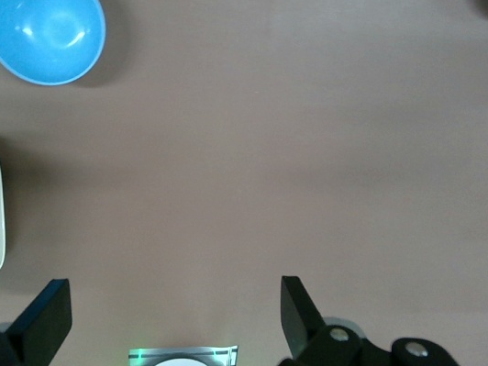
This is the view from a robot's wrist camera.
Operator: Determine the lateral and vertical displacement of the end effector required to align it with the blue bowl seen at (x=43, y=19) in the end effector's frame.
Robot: left 18.5 cm / up 19.9 cm
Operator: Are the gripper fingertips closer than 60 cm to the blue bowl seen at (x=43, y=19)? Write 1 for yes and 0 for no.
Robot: 1
